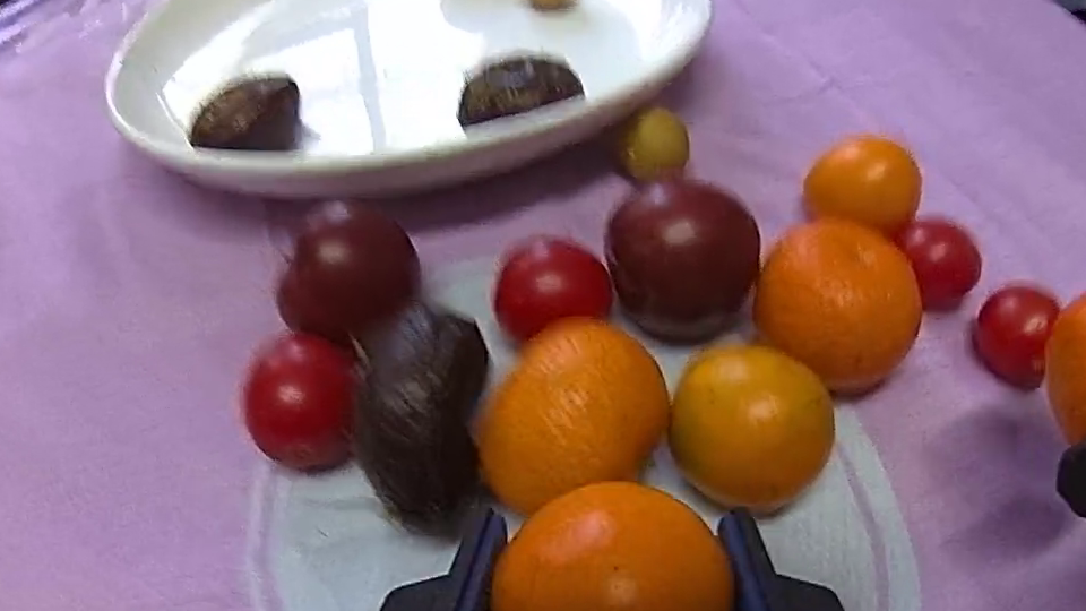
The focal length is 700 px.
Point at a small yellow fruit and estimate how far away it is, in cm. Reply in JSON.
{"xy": [654, 142], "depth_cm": 21.7}
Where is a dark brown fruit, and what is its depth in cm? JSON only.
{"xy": [419, 422], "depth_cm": 13.2}
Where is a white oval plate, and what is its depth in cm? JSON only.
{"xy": [167, 111], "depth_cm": 23.0}
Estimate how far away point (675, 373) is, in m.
0.183
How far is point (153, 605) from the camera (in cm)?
13.4
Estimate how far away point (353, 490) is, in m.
0.158
